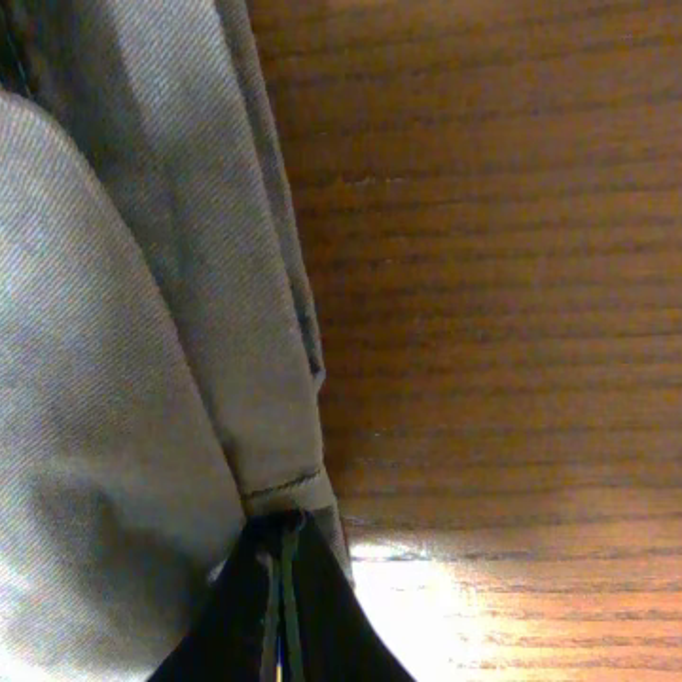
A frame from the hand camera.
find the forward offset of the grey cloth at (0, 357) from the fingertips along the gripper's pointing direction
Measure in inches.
0.4
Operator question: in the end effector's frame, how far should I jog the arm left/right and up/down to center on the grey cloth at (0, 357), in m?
left by 0.041 / up by 0.031
